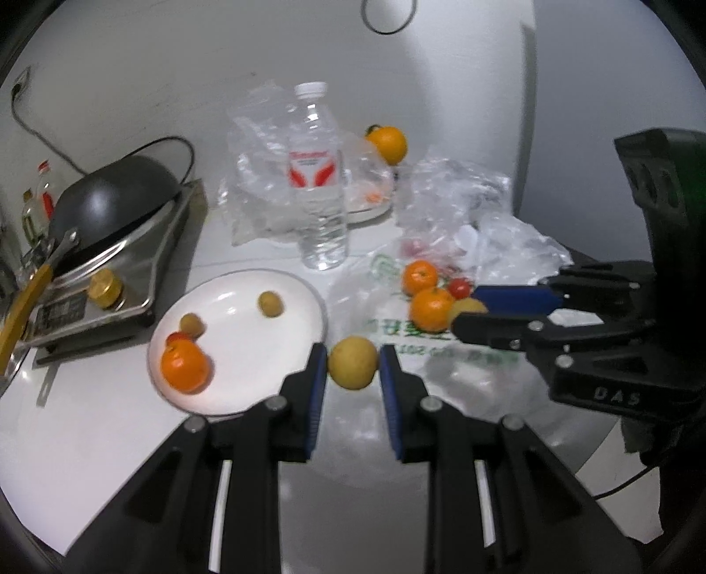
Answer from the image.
The nearer to the camera, of pixel 268,177 and pixel 498,151, is pixel 268,177.
The range from the camera to pixel 475,250 is 0.303 m.
The camera sees pixel 129,295 at a depth of 0.207 m.
The Euclidean distance from pixel 475,250 to pixel 413,416 measures 0.277 m.
The additional distance from the camera to pixel 399,111, beyond pixel 281,428, is 0.504 m.
A string stretched from pixel 281,428 to pixel 498,151 would measure 0.954 m.
Pixel 129,295 lies at a distance from pixel 268,177 of about 0.232 m.
